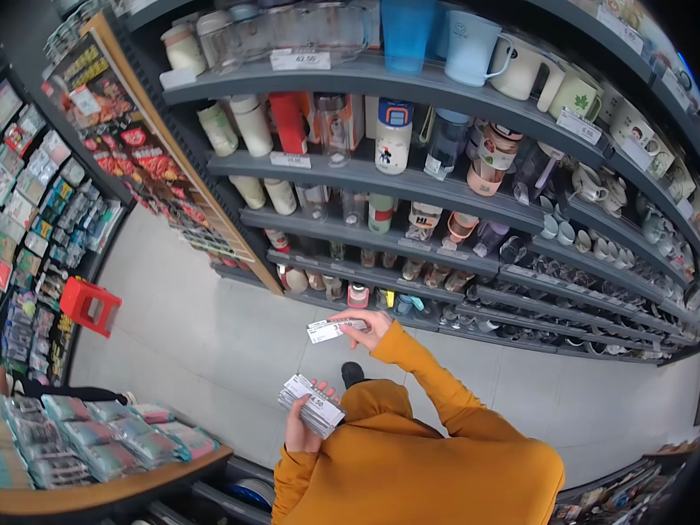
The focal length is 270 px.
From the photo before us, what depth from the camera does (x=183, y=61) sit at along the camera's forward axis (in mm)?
347

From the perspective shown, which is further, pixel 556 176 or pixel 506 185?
pixel 506 185

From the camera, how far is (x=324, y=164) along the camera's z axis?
607 mm

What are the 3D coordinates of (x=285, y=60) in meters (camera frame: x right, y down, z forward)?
(-0.095, -0.328, 0.335)

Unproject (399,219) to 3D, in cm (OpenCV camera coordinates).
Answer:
(15.6, -13.4, 83.2)

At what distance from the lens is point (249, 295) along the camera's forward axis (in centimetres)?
162.7

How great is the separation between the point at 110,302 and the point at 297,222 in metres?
1.914

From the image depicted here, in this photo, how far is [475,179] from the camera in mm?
524

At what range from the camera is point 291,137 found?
54.4 cm

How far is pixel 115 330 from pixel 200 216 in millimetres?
1724

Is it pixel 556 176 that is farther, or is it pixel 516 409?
pixel 516 409

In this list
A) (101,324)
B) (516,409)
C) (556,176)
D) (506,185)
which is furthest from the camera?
(101,324)

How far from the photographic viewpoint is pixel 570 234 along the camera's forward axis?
55.1 cm

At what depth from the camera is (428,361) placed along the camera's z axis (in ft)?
1.269

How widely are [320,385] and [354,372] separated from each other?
104.4cm

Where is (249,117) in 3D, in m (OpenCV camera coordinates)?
(-0.225, -0.338, 0.522)

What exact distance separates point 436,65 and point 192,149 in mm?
609

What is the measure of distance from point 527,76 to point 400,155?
1.039 feet

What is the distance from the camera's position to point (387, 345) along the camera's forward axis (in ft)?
1.303

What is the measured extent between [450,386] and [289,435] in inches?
10.80

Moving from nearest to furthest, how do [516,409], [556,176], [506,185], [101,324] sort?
1. [556,176]
2. [506,185]
3. [516,409]
4. [101,324]

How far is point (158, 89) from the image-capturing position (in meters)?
0.367
